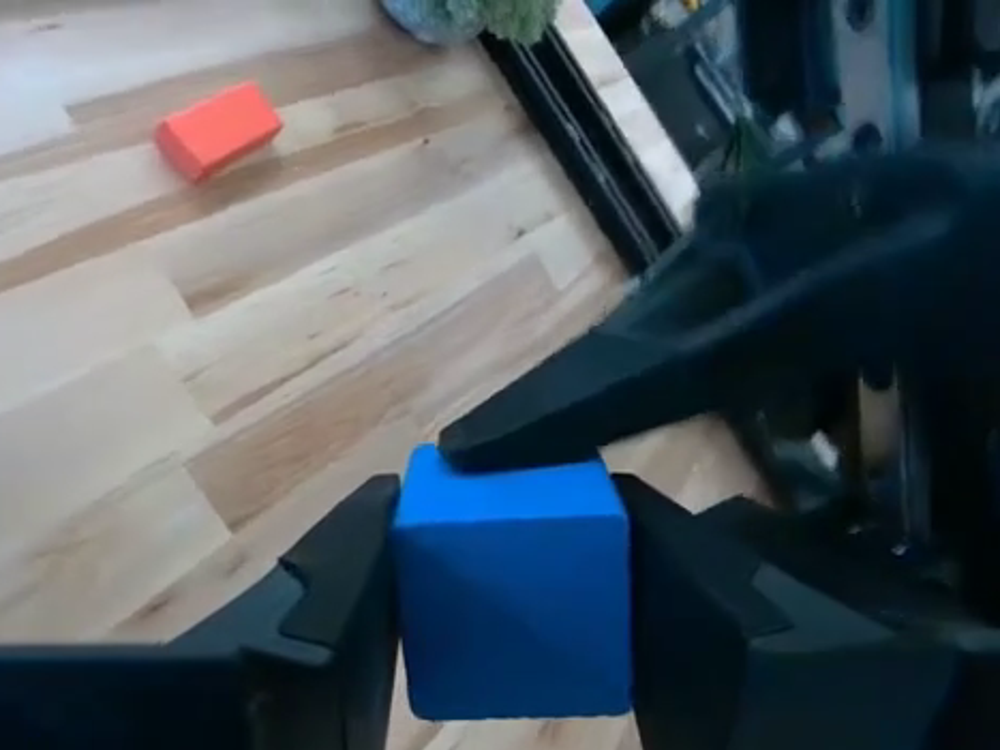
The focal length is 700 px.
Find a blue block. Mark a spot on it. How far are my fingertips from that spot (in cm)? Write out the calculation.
Where the fingertips would meet: pixel (503, 513), depth: about 11.0 cm
Blue block: pixel (508, 538), depth: about 8.6 cm
Forward = object depth - fingertip depth = 8.6 - 11.0 = -2.4 cm
Right of the fingertips: about -0.2 cm
Down from the fingertips: about -0.1 cm
Distance = sqrt(forward^2 + right^2 + down^2) = sqrt((-2.4)^2 + (-0.2)^2 + (-0.1)^2) = 2.4 cm
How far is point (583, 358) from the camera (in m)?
0.110
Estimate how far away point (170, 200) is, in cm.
33.5
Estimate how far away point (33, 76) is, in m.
0.314
